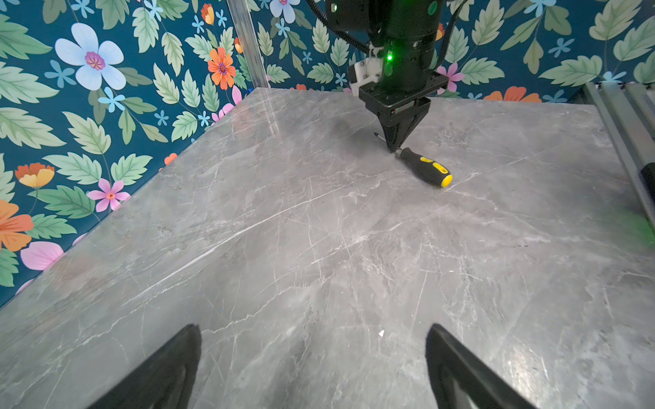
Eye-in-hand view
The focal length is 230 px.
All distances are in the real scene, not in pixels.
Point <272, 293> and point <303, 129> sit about 32.5 cm from each other.
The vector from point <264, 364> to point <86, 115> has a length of 46.6 cm.
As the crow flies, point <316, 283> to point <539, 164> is 34.3 cm.
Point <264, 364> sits 22.3 cm from the camera.
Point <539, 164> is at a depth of 31.7 cm.
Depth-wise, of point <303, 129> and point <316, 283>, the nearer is point <316, 283>.
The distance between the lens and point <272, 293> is 26.7 cm.
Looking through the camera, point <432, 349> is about 9.3 cm away.
